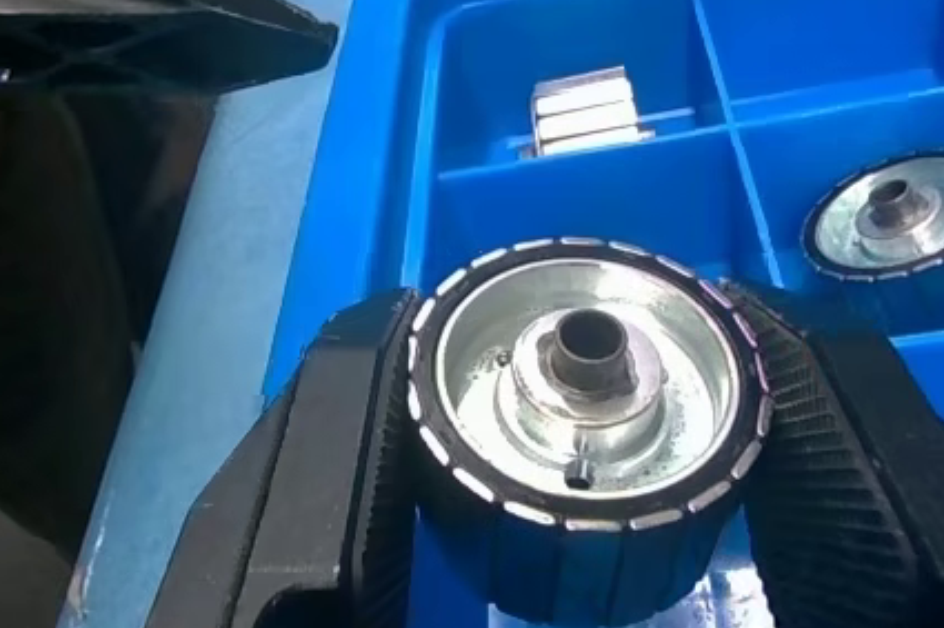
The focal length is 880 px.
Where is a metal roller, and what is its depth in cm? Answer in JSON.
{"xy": [594, 407], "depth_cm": 7.8}
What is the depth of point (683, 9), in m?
0.193
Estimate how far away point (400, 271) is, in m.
0.142
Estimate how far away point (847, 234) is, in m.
0.154
